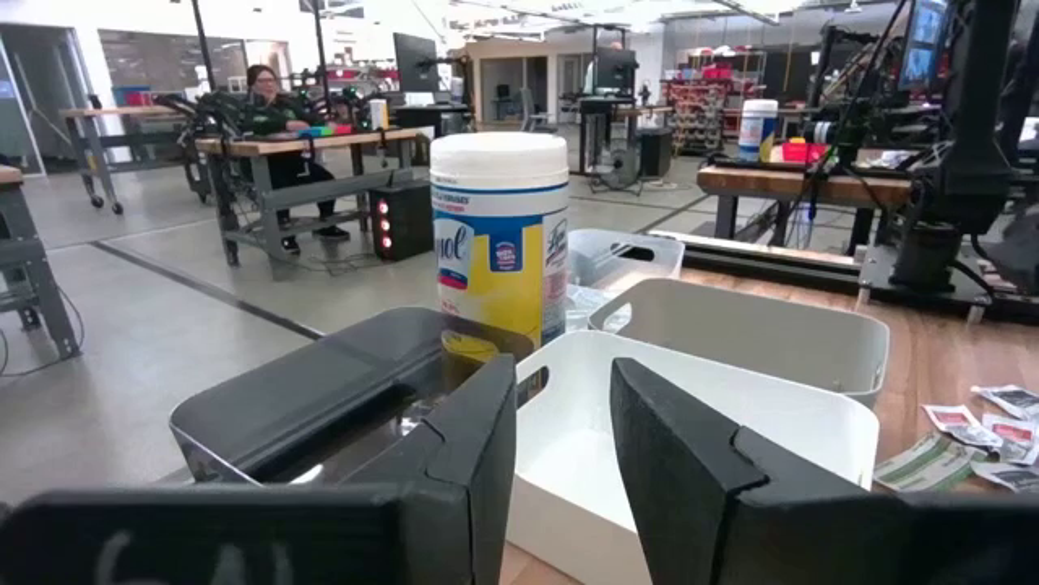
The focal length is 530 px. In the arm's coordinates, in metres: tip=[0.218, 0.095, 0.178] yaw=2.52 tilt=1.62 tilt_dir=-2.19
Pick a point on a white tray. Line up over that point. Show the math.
White tray: pixel (572, 525)
Going straight down, the gripper lands: below the image
Error right in the image ≈ 0.015 m
Error up in the image ≈ 0.118 m
Image right, in the arm's axes = (cos(yaw), sin(yaw)) = (cos(2.52), sin(2.52)) = (-0.813, 0.582)
Image up, in the arm's axes = (-sin(yaw), cos(yaw)) = (-0.582, -0.813)
Move = error right · image right + error up · image up = 0.015 · (-0.813, 0.582) + 0.118 · (-0.582, -0.813) = (-0.081, -0.087) m
New position = tip + move = (0.218, 0.095) + (-0.081, -0.087) = (0.137, 0.008) m
Length of the move = √((-0.081)² + (-0.087)²) = 0.119 m
Lined up before the move (within 0.02 m)? 0.119 ≥ 0.02, so no
